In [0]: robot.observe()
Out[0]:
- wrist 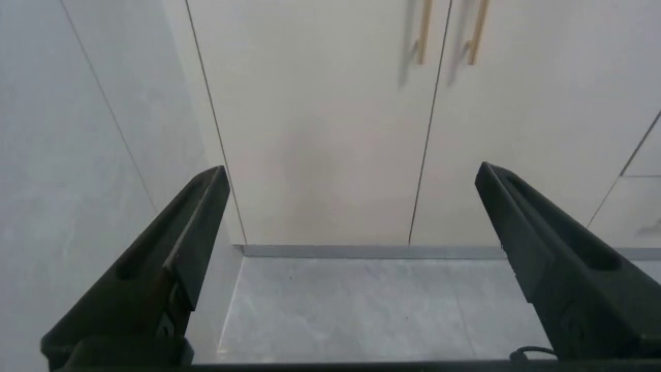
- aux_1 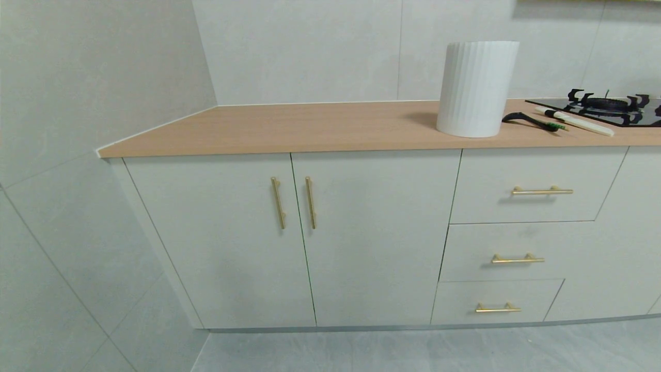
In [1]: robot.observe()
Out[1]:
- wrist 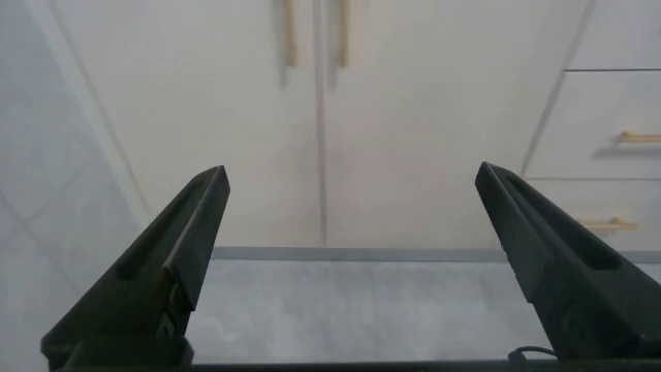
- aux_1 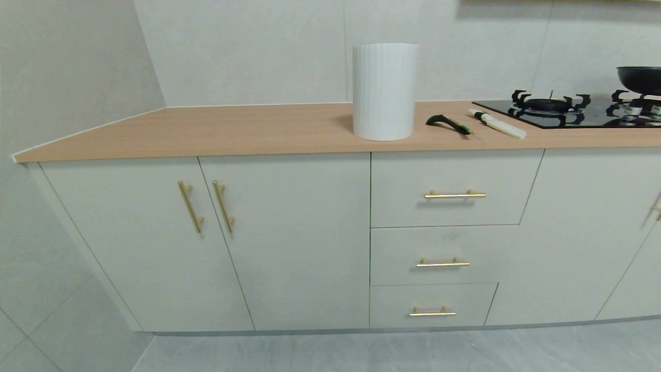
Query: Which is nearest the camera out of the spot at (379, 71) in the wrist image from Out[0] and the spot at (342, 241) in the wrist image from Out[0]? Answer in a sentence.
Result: The spot at (379, 71) in the wrist image from Out[0] is in front.
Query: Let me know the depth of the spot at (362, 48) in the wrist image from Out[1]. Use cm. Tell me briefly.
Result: 53.4 cm.
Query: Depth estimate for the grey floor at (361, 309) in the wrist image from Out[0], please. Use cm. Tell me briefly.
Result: Around 81.3 cm.
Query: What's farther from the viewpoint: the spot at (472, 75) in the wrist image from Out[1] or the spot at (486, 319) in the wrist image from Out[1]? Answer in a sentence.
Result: The spot at (486, 319) in the wrist image from Out[1] is further.
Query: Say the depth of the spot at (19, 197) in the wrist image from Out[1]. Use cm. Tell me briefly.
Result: About 51.2 cm.
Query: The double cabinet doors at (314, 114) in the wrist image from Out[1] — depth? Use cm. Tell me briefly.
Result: About 60.8 cm from the camera.
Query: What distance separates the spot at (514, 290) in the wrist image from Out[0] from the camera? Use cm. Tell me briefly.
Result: Depth: 85.3 cm.
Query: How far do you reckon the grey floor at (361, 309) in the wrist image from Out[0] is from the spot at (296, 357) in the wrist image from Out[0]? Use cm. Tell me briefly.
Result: About 18.6 cm.
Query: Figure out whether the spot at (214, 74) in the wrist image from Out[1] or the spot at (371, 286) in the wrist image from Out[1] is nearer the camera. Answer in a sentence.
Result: The spot at (214, 74) in the wrist image from Out[1] is the nearer one.
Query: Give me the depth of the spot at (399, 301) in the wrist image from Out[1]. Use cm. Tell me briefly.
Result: Estimated at 83.4 cm.
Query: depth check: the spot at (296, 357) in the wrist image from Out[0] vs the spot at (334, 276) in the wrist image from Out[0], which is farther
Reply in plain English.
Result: Looks like the spot at (334, 276) in the wrist image from Out[0].
